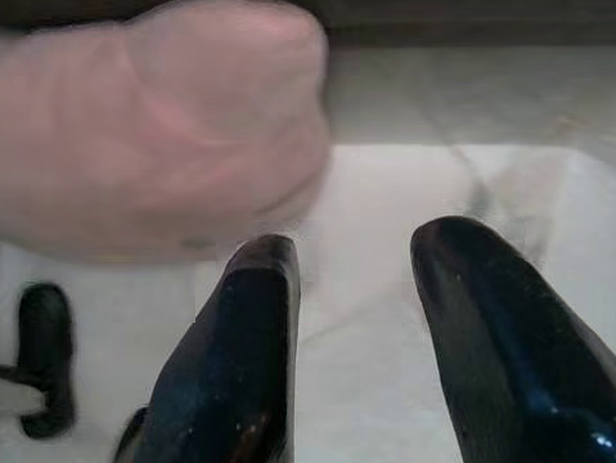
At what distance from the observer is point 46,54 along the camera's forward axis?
14.23 inches

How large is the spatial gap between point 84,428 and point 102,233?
1.117 feet

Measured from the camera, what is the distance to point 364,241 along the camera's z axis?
2.192ft

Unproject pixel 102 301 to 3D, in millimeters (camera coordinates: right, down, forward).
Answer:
(-263, 90, 656)

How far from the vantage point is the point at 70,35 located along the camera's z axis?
35.5 centimetres

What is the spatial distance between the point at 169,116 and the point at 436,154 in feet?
1.35

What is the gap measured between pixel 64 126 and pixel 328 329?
41.0cm

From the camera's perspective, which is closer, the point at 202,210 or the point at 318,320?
the point at 202,210

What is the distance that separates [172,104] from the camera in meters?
0.36

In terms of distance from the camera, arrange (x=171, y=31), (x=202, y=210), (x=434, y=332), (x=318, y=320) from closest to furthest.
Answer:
(x=434, y=332) → (x=171, y=31) → (x=202, y=210) → (x=318, y=320)

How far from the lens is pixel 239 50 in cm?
33.8

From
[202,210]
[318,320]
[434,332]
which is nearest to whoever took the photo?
[434,332]

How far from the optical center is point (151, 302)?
656mm

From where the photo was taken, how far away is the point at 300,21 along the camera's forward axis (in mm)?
342

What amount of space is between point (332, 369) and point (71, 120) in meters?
0.44

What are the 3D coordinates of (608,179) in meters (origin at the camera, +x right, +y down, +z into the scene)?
(0.381, -0.067, 0.680)

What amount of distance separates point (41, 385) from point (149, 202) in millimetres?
338

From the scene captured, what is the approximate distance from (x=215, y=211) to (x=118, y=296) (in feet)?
0.91

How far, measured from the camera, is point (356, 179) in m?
0.67

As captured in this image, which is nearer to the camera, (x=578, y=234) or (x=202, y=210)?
(x=202, y=210)

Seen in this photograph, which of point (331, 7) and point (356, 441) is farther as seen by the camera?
point (356, 441)

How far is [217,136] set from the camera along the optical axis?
381mm

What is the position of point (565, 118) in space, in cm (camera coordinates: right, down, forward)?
(33.1, -14.6, 68.5)
